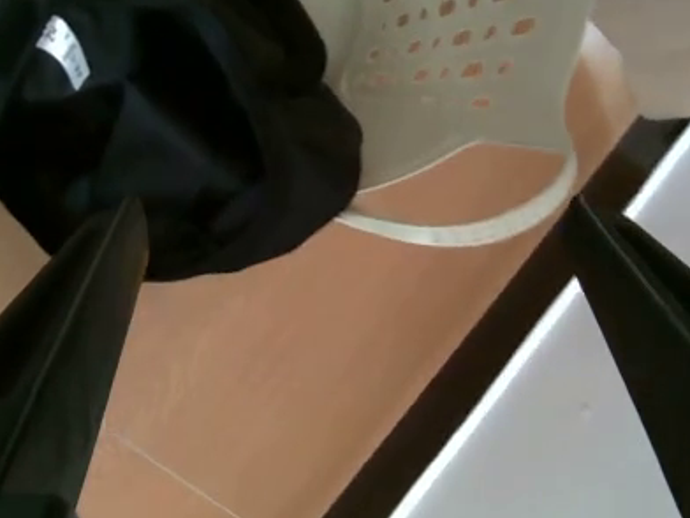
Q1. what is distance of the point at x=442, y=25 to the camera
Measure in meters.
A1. 0.507m.

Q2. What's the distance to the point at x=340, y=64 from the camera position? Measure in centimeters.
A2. 60.9cm.

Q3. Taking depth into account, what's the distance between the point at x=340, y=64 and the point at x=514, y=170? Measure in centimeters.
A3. 29.6cm.

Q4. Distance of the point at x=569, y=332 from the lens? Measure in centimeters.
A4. 68.3cm.

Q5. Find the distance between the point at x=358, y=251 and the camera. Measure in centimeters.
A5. 69.4cm.

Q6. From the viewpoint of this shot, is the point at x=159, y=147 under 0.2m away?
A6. No.

